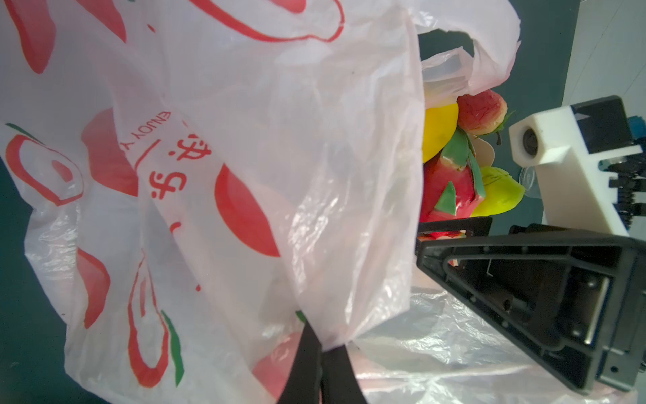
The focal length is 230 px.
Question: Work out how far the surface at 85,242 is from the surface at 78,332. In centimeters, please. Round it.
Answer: Close to 6 centimeters.

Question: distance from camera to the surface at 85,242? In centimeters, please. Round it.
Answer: Roughly 16 centimeters.

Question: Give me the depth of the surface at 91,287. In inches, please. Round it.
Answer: It's 6 inches away.

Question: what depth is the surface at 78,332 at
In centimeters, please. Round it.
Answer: It's 15 centimeters away.

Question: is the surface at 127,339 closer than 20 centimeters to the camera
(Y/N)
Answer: Y

